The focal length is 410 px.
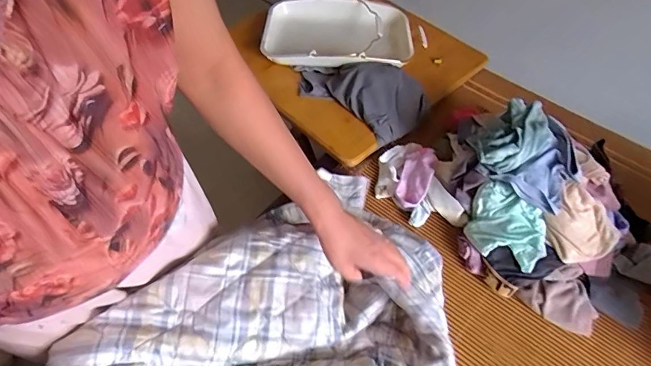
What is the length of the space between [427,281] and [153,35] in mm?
547

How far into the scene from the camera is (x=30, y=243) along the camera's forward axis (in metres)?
0.309

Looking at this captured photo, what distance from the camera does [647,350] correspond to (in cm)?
69.4

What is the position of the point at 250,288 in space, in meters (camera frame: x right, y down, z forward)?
(-0.114, 0.161, 0.624)

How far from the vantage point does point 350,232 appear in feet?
1.578

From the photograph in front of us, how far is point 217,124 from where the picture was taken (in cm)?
44.1

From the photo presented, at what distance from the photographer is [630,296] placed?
744mm

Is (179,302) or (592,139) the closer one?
(179,302)

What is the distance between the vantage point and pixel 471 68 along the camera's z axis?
3.440 feet

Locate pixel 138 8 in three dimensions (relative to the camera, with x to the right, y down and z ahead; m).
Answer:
(-0.118, -0.111, 0.257)

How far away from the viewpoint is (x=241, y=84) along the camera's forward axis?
16.78 inches

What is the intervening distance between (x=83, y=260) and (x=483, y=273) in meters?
0.646

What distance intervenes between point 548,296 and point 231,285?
1.808 ft

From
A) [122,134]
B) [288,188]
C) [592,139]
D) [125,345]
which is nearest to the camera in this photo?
[122,134]

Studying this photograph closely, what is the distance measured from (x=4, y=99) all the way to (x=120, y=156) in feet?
0.311

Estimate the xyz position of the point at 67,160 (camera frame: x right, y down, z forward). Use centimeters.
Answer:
(-18.2, -1.6, 28.7)

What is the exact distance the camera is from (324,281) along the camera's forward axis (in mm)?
670

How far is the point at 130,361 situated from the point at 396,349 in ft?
1.241

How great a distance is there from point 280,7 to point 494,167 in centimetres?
72.0

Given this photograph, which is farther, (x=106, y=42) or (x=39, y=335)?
(x=39, y=335)

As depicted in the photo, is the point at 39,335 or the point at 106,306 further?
the point at 106,306

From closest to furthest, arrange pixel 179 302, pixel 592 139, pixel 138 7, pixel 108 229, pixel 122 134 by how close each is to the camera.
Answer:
pixel 138 7, pixel 122 134, pixel 108 229, pixel 179 302, pixel 592 139

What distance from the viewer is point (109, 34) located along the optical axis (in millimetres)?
260
